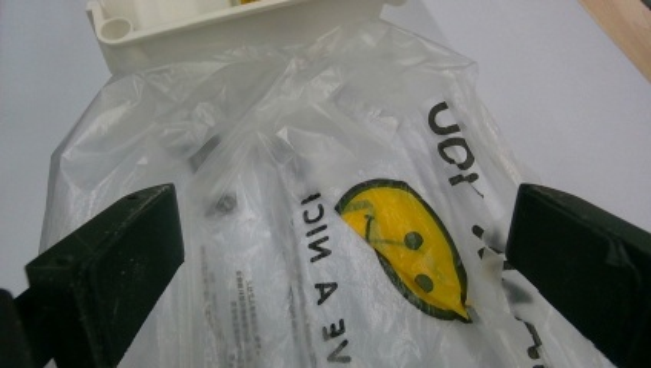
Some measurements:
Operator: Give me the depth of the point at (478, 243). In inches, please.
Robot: 7.8 in
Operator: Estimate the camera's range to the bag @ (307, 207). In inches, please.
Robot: 8.7 in
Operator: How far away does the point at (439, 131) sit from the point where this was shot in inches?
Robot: 9.5 in
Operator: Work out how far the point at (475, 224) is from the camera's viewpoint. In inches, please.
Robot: 8.1 in
